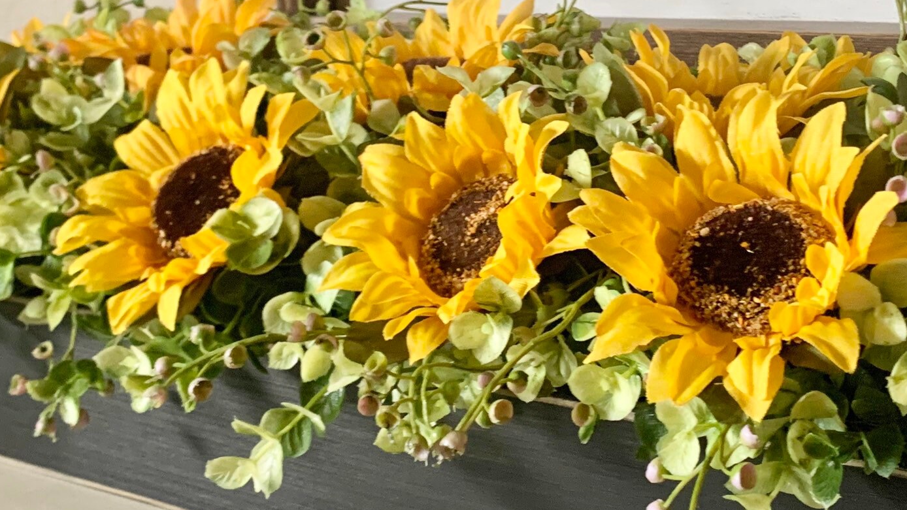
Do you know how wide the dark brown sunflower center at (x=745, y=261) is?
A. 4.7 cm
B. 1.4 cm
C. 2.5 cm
A

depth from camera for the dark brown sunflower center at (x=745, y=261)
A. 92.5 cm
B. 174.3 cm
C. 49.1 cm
C

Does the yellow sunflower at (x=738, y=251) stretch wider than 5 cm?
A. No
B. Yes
B

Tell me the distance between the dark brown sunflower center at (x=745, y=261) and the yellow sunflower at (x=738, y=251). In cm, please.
0.4 cm

